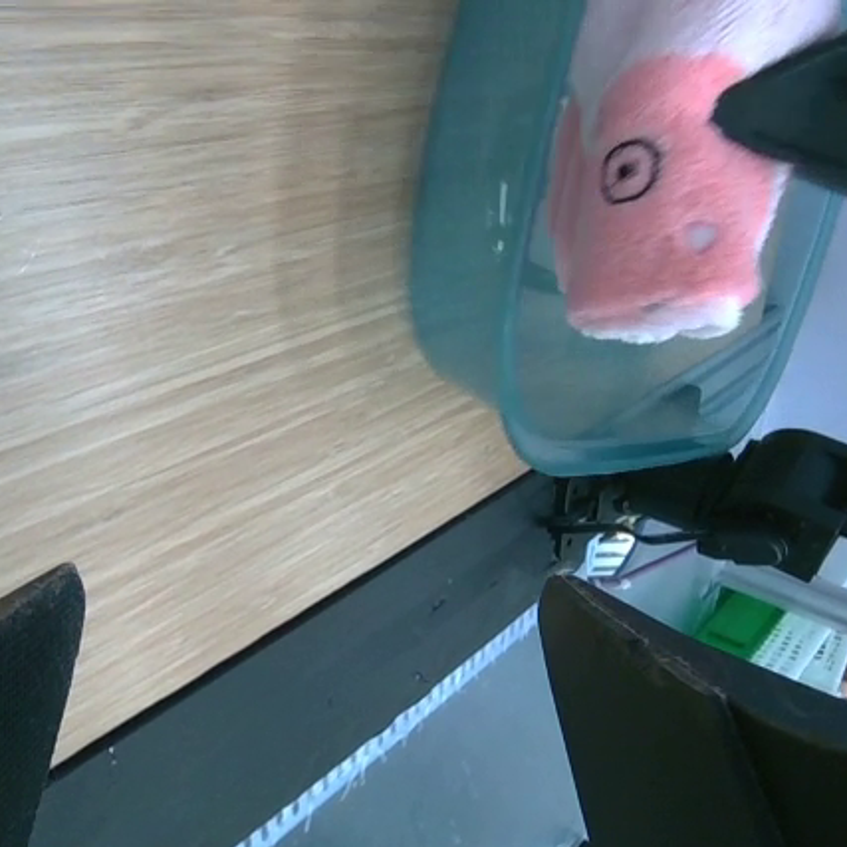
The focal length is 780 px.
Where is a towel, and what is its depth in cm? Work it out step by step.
Position in the image: (661, 207)
Endpoints: (556, 133), (785, 184)
Size in pixels = sqrt((785 - 556)^2 + (184 - 133)^2) = 235 px
Actual size ≈ 7.5 cm
Distance from the camera = focal length * actual size / size in pixels = 780 * 7.5 / 235 = 24.9 cm
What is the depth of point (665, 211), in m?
0.246
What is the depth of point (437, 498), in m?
0.418
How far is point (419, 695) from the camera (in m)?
0.467
